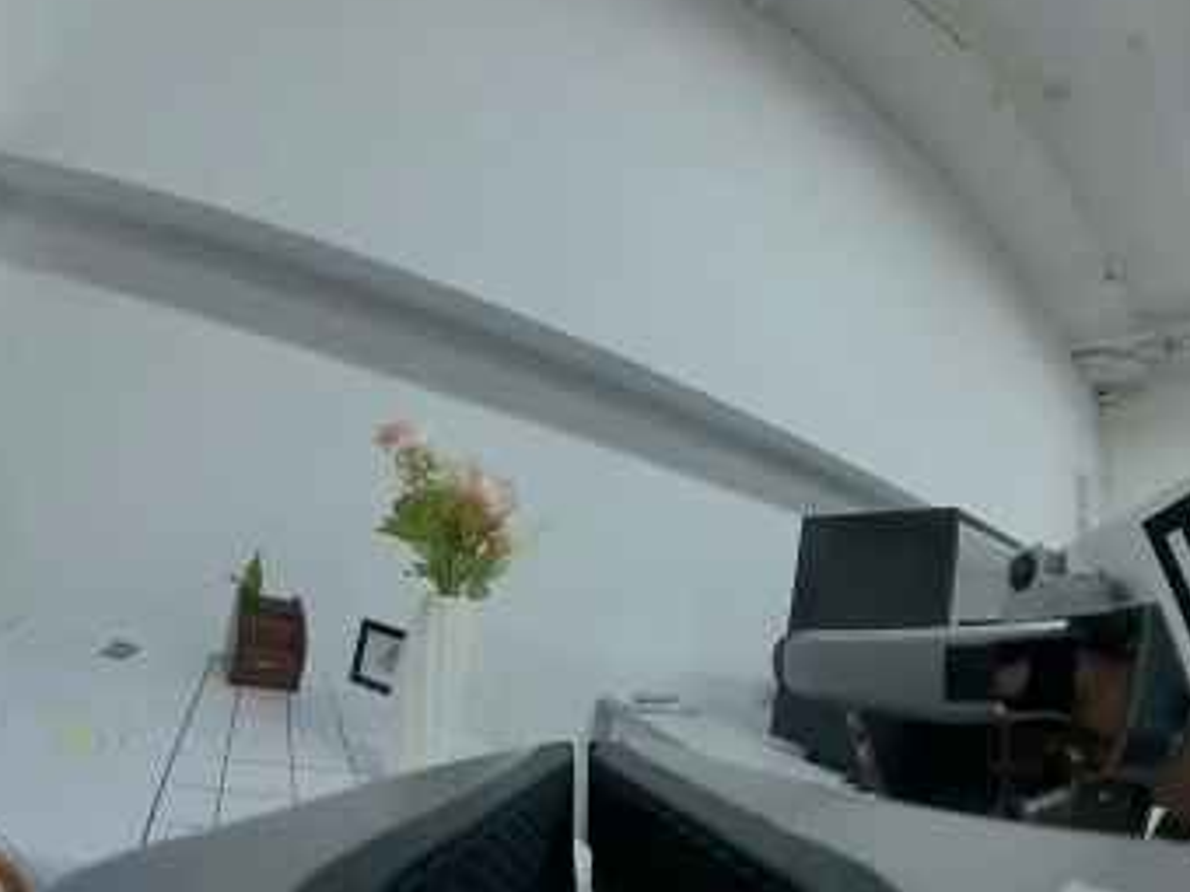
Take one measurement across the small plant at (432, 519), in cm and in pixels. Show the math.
Real size ≈ 10.8 cm
Edges: (413, 554), (465, 463)
Size in pixels = √((465 - 413)² + (554 - 463)²) = 105 px
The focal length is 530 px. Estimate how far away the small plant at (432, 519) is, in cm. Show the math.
Distance = focal length · real size / size in pixels = 530 · 10.8 / 105 = 54.5 cm
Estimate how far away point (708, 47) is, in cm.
124.9
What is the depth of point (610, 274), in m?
1.05
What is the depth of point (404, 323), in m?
0.99
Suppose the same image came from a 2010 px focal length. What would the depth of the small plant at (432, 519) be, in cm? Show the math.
Distance = focal length · real size / size in pixels = 2010 · 10.8 / 105 = 206.7 cm
